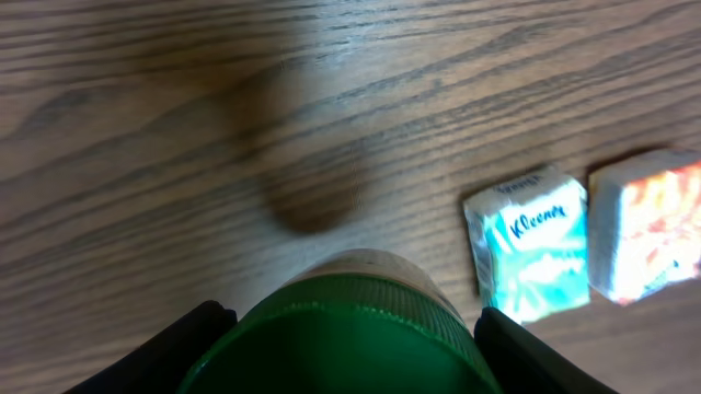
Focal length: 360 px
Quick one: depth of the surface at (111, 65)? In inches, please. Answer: 5.1 in
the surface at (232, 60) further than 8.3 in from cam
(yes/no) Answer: no
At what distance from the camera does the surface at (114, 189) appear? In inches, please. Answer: 5.9 in
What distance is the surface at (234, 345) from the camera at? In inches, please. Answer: 2.4 in
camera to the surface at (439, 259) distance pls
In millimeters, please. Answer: 193 mm
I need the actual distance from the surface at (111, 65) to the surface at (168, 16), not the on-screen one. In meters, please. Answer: 0.028 m
